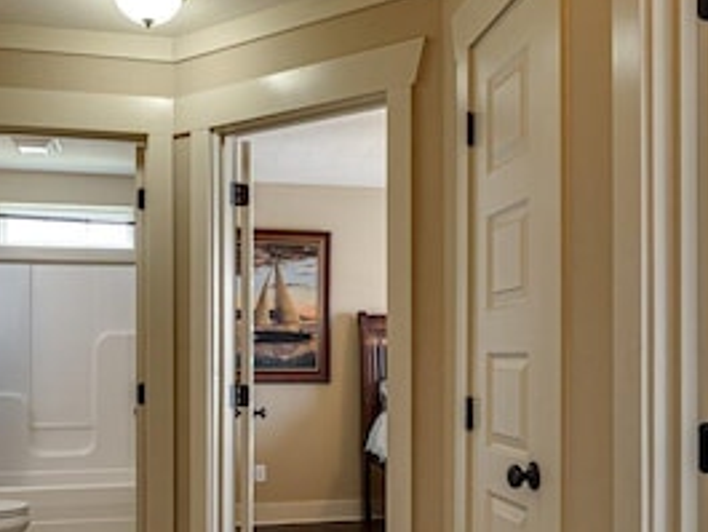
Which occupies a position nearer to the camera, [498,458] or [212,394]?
[498,458]

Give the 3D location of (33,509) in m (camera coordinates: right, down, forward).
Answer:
(-1.91, 1.47, 4.62)

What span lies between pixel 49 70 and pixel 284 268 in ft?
8.96

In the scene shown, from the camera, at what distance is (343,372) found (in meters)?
5.71

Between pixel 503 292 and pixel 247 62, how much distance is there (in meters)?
1.51

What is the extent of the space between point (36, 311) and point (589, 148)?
4.51 metres

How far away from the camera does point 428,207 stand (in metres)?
2.48

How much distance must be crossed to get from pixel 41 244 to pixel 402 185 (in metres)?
3.58

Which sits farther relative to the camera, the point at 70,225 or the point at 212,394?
the point at 70,225

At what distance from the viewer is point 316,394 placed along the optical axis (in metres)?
5.63

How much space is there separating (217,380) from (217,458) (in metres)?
0.30

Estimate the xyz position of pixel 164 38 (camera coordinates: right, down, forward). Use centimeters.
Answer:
(-74, -87, 325)

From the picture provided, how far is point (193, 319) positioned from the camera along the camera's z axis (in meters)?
3.02

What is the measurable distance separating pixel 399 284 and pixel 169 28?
145 centimetres

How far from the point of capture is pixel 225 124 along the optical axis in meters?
3.03

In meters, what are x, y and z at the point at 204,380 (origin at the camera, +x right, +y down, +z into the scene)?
(-0.56, 0.45, 2.97)

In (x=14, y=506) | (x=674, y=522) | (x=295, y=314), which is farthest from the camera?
(x=295, y=314)

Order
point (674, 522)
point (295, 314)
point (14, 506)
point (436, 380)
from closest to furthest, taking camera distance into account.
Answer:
point (674, 522)
point (436, 380)
point (14, 506)
point (295, 314)

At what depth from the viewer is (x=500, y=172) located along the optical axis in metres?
2.05

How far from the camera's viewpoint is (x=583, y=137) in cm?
162

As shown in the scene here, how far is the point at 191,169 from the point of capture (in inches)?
123

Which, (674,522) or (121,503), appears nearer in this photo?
(674,522)

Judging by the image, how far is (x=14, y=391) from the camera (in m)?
5.14
